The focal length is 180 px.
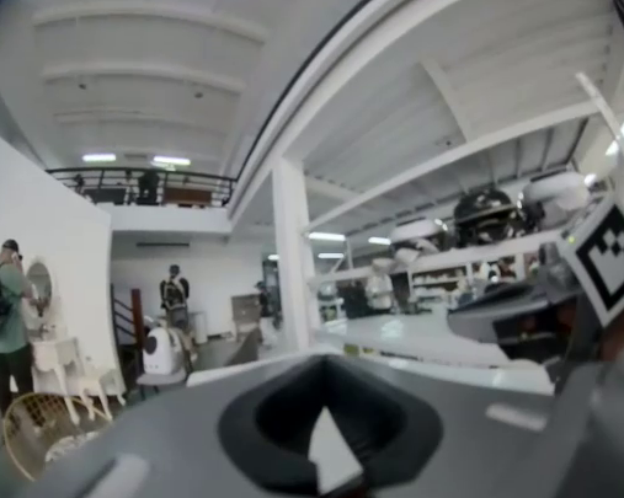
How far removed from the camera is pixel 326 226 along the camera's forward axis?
1.470 meters

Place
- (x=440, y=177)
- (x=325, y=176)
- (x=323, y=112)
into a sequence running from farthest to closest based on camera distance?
(x=325, y=176) → (x=323, y=112) → (x=440, y=177)

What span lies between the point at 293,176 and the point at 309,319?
1.340 meters

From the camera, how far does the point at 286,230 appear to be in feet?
5.164

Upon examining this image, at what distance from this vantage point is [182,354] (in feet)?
4.399

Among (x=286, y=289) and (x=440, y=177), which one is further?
(x=286, y=289)

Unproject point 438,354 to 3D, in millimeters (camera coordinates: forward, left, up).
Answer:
(636, -558, -462)

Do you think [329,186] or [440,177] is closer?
[440,177]

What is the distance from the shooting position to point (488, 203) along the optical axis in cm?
52.9

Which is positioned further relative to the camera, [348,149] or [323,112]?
[348,149]

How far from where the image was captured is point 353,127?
1711 millimetres

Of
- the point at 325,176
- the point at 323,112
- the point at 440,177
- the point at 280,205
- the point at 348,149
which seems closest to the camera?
the point at 440,177

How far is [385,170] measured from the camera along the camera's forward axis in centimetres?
251.3

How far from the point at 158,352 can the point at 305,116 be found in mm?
2316

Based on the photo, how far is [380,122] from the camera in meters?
1.641

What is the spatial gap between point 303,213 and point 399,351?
4.417ft

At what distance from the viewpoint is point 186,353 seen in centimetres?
137.5

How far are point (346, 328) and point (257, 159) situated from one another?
81.86 inches

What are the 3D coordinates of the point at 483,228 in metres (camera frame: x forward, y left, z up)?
(0.541, -0.640, 0.090)

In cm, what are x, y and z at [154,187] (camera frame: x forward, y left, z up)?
(314.9, 327.0, 132.5)

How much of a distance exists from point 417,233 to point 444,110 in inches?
65.57

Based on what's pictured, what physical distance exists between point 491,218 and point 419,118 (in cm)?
165.9

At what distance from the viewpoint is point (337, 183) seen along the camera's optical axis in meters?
2.831
